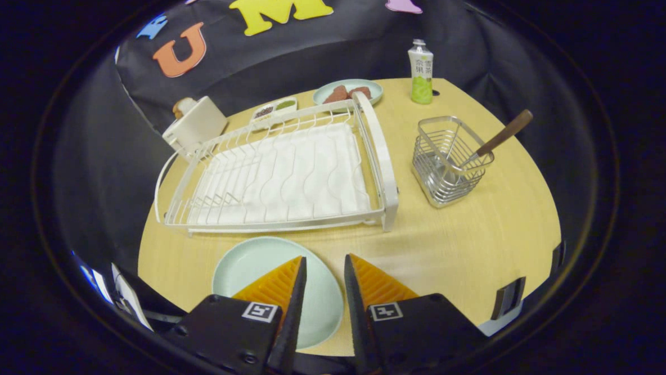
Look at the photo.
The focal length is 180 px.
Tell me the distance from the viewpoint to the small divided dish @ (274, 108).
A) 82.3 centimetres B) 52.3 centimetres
B
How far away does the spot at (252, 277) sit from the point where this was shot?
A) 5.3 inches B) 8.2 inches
B
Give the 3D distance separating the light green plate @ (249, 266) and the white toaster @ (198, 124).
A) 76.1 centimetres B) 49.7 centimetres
B
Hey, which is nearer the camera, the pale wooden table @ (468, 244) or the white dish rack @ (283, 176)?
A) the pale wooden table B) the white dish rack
A
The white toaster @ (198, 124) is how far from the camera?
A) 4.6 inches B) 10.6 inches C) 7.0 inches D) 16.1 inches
D
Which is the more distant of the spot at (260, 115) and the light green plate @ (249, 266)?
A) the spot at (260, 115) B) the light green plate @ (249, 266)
A
